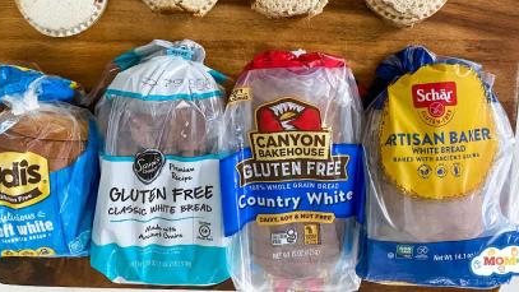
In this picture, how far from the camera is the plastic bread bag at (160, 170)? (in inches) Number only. 29.3
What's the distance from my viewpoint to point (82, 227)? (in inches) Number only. 30.2
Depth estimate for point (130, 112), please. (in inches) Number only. 29.5
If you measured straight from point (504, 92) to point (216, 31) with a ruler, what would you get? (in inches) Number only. 11.2
